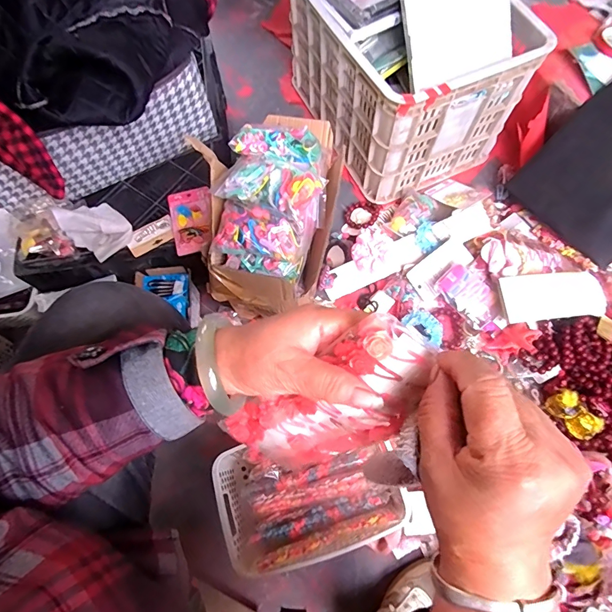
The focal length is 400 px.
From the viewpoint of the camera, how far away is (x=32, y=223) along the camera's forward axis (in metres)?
0.716

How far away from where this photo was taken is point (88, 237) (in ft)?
2.279

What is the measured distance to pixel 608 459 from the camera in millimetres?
698

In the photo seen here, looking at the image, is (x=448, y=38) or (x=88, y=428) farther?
(x=448, y=38)

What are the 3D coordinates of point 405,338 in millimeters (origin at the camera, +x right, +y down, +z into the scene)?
(60, 20, 241)

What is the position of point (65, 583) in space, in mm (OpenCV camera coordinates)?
(-133, 153, 220)

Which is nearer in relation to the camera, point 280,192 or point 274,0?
point 280,192

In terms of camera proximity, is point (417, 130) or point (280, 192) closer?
point (280, 192)

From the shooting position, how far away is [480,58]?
0.768 meters

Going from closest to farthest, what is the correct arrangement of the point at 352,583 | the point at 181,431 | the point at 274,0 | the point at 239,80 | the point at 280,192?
the point at 181,431 < the point at 280,192 < the point at 352,583 < the point at 239,80 < the point at 274,0

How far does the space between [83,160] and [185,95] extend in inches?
8.05

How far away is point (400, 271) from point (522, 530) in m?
0.721

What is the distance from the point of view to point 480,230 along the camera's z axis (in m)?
0.879

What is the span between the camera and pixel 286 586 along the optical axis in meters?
0.693

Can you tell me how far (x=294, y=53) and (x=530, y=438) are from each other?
110.9 centimetres

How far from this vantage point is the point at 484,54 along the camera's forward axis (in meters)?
0.767

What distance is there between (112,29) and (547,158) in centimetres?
84.5

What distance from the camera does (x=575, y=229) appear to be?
857 mm

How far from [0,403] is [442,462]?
0.950 feet

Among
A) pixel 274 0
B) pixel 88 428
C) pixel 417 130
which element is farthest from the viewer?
pixel 274 0

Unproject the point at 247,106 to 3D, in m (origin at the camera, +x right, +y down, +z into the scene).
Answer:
(-0.162, -0.550, 1.092)

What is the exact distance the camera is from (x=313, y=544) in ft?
2.028

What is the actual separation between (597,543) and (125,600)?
71.1cm
